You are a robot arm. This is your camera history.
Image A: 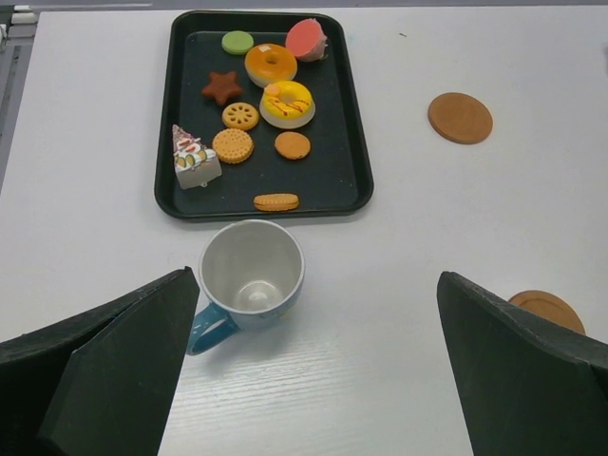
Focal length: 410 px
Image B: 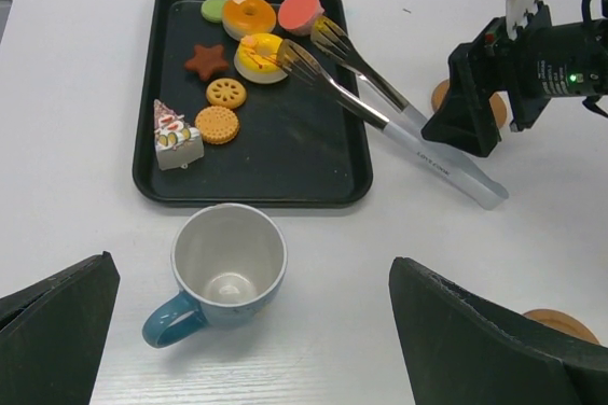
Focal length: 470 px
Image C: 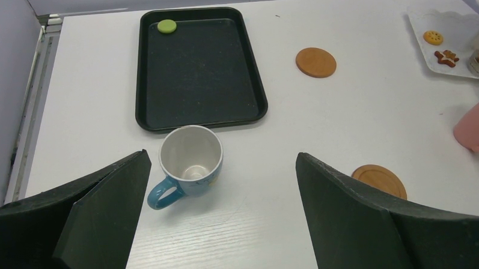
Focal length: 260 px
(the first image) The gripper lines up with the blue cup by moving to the left.
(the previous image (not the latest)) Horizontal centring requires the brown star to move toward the right.
